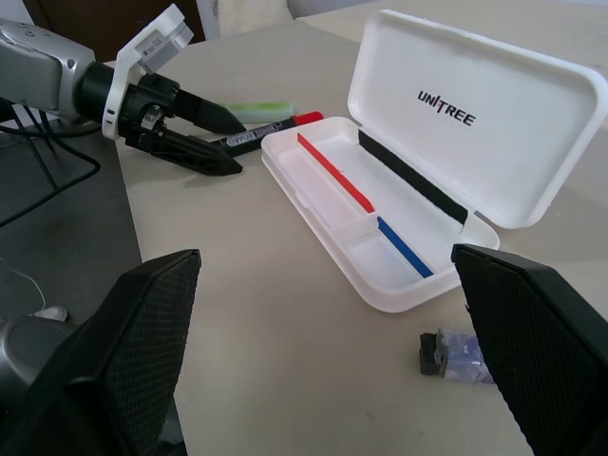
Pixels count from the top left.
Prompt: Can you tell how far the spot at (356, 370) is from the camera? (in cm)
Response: 17.4 cm

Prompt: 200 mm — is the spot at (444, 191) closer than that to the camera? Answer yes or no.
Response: no

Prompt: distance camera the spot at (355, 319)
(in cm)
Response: 19.4 cm

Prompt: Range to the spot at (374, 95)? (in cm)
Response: 30.1 cm

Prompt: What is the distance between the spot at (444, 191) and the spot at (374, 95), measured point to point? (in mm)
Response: 109 mm

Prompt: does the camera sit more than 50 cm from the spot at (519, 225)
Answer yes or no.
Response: no

